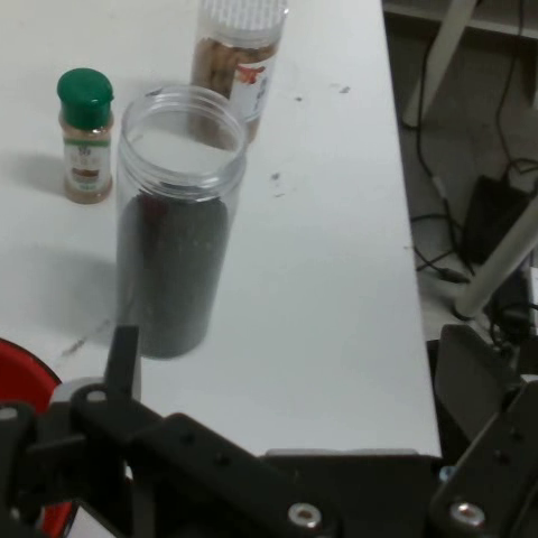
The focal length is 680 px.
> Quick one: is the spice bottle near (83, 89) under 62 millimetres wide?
yes
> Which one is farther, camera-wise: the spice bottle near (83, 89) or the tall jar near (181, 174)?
spice bottle
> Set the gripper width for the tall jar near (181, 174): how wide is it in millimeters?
58
